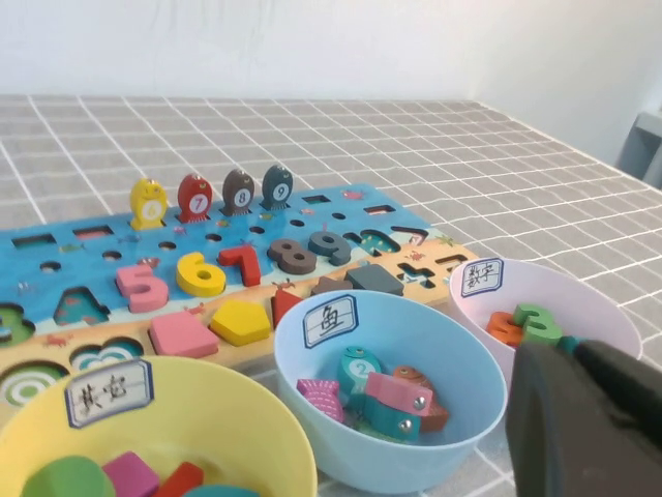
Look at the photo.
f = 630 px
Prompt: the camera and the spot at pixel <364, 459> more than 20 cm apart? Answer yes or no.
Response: Yes.

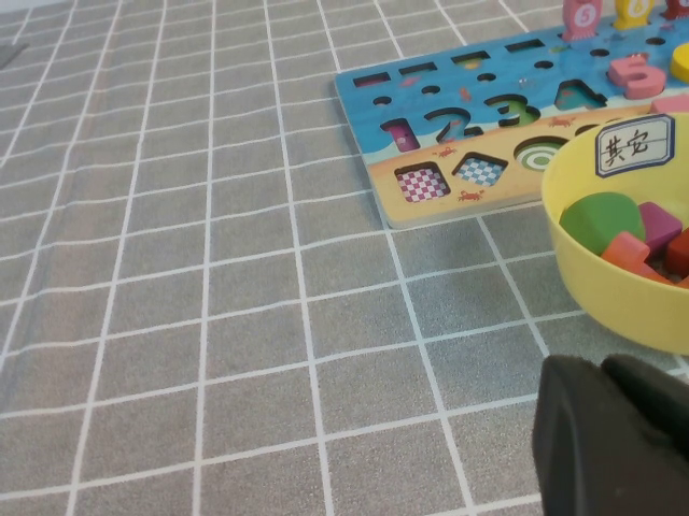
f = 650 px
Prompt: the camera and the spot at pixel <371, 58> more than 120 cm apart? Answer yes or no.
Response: No.

